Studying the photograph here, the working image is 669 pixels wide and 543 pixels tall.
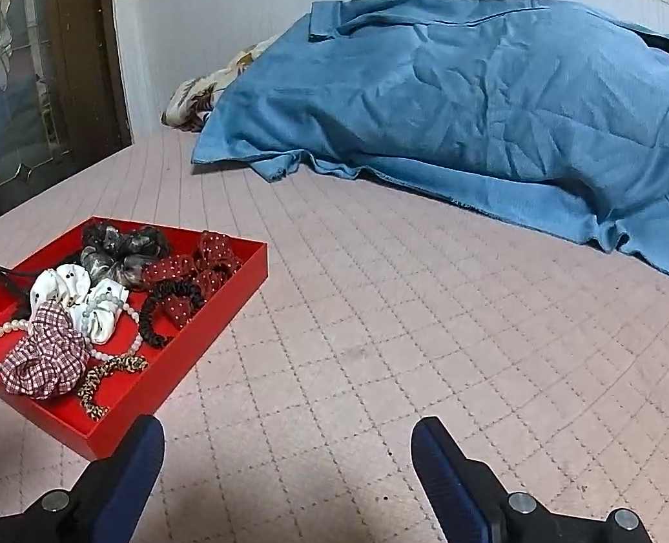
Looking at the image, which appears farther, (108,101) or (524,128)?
(108,101)

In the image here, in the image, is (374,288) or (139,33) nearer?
(374,288)

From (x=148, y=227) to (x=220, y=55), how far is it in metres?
0.909

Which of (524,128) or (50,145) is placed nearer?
(524,128)

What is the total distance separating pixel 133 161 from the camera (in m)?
0.713

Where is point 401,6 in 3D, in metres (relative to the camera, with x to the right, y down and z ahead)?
(0.171, -0.614, 0.758)

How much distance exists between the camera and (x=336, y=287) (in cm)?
36.7

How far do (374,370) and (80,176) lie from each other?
744 mm

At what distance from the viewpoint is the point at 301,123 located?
0.647m

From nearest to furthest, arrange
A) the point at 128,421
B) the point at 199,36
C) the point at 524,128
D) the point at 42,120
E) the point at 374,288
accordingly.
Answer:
the point at 128,421 → the point at 374,288 → the point at 524,128 → the point at 42,120 → the point at 199,36

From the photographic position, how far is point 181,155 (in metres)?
0.708

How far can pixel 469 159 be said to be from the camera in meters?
0.569

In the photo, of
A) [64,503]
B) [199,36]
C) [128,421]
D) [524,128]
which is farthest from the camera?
[199,36]

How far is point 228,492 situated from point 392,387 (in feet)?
0.435

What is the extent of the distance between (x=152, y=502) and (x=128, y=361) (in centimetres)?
11.2

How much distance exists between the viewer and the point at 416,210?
1.726ft

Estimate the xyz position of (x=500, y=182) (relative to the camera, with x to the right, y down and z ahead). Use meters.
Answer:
(0.253, -0.138, 0.556)

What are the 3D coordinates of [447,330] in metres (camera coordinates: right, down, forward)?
(0.096, 0.048, 0.323)

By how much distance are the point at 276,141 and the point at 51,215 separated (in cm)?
40.5

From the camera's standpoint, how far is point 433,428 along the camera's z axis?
4.07 inches

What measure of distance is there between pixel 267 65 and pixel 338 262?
1.858 feet

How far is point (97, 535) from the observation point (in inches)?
2.14

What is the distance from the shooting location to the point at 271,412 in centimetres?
24.0
